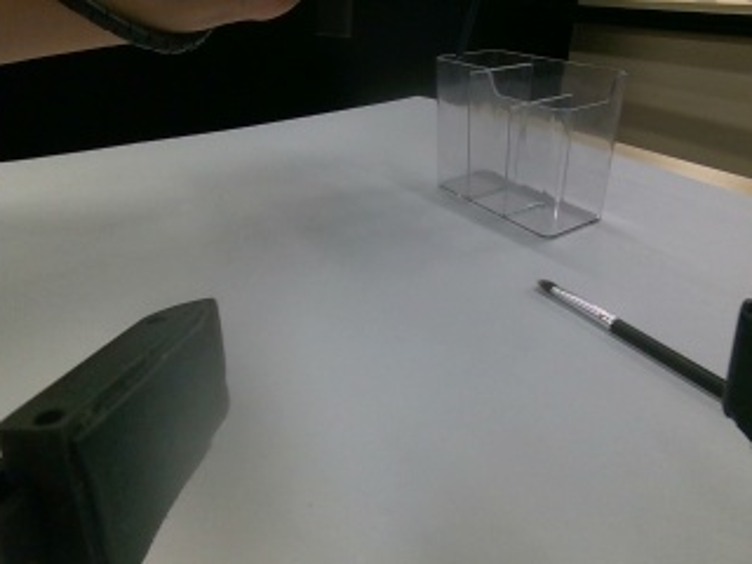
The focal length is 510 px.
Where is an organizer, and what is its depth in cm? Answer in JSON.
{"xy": [529, 109], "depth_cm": 31.2}
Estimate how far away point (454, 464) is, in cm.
19.0
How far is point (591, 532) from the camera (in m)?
0.166
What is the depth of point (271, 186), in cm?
43.3
